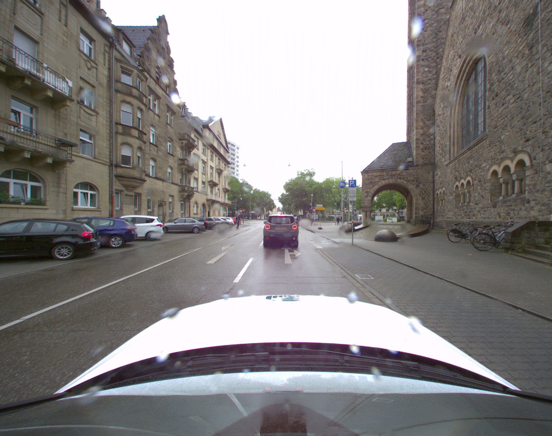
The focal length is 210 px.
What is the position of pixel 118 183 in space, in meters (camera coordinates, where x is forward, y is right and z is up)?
(17.85, -13.98, 2.82)

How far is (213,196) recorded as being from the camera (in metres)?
43.7

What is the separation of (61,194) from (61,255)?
8.53 meters

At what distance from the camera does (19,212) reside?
1079 centimetres

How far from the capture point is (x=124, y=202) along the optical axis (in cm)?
1878

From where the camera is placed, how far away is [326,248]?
10013 mm

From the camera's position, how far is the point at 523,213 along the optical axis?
864 centimetres

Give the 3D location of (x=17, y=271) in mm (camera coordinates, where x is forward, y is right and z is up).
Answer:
(5953, -7545, -1557)

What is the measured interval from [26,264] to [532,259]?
1604 cm

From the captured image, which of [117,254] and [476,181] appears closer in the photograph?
[117,254]

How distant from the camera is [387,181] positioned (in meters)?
23.4

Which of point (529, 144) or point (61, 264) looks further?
point (529, 144)

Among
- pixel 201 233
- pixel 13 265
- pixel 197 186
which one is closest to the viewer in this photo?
pixel 13 265

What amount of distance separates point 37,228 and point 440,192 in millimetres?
27237

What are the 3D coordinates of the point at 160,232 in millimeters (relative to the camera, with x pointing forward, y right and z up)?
(13417, -7744, -1001)

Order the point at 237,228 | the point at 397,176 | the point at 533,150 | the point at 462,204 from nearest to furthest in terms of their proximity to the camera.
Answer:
the point at 533,150 → the point at 462,204 → the point at 397,176 → the point at 237,228

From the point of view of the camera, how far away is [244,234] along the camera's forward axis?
61.8ft

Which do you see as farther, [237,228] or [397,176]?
[237,228]

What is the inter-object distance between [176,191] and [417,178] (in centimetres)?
2938

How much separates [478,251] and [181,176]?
104 ft

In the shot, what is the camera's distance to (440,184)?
1986 centimetres

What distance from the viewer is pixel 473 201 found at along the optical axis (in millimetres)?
13109

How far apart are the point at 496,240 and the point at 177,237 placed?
18098mm
